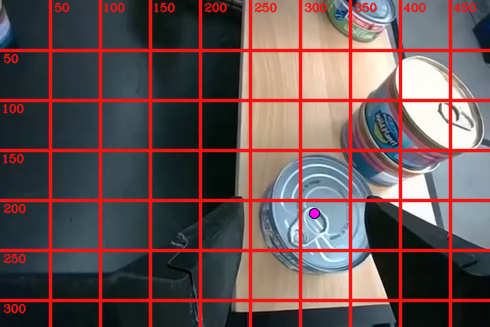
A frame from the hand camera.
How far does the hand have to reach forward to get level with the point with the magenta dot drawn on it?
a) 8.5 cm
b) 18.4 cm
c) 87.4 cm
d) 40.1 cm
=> a
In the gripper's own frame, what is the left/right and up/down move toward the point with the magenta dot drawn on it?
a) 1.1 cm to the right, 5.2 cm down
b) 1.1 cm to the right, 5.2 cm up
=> a
